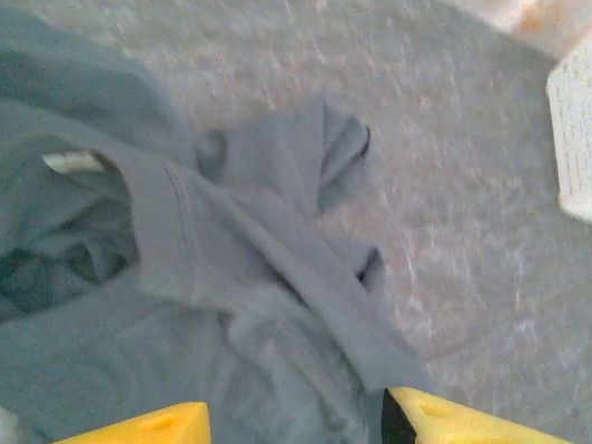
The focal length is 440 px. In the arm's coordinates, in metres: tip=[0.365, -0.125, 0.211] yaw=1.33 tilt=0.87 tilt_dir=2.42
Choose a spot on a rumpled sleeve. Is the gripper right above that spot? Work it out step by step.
Rumpled sleeve: at (324, 148)
Spot straight below the gripper: (143, 393)
Error right in the picture ~ 0.123 m
Error up in the picture ~ 0.184 m
Picture right, in the arm's axes = (cos(yaw), sin(yaw)) = (cos(1.33), sin(1.33)) = (0.238, 0.971)
Picture up, in the arm's axes = (-sin(yaw), cos(yaw)) = (-0.971, 0.238)
Move = error right * picture right + error up * picture up = 0.123 * (0.238, 0.971) + 0.184 * (-0.971, 0.238) = (-0.149, 0.163) m
New position = tip + move = (0.365, -0.125) + (-0.149, 0.163) = (0.216, 0.038) m
Length of the move = sqrt((-0.149)**2 + 0.163**2) = 0.221 m
Lined up (within 0.02 m)? 0.221 >= 0.02, so no
